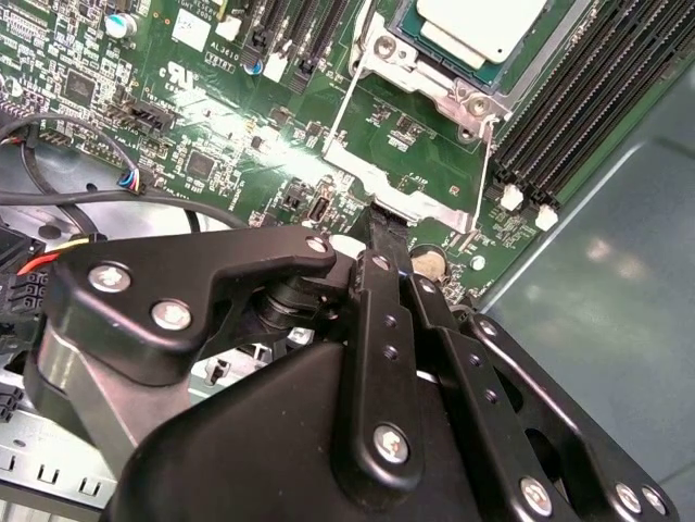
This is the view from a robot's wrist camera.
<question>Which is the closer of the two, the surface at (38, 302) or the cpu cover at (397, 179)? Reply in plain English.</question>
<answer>Going with the surface at (38, 302).</answer>
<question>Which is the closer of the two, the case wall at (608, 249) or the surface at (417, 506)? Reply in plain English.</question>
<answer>Going with the surface at (417, 506).</answer>
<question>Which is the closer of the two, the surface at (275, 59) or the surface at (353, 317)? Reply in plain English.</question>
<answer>Going with the surface at (353, 317).</answer>
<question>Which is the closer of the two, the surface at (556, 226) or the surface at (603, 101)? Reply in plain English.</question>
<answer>Going with the surface at (603, 101).</answer>
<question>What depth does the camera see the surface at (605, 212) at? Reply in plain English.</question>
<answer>It's roughly 187 millimeters from the lens.</answer>
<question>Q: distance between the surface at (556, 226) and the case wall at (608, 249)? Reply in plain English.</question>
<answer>roughly 29 millimeters</answer>
